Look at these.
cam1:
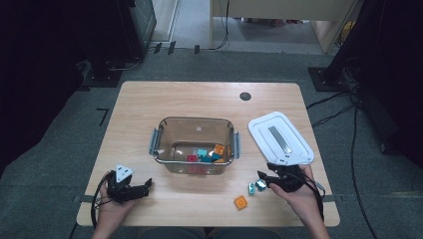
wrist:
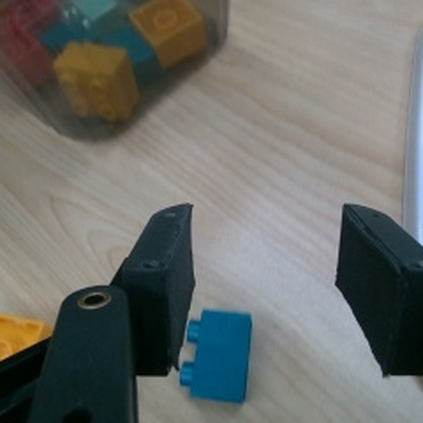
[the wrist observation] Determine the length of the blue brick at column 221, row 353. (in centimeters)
The physical length of the blue brick at column 221, row 353 comes to roughly 3.0 cm.
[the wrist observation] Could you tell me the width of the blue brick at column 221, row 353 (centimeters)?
The breadth of the blue brick at column 221, row 353 is about 2.0 cm.
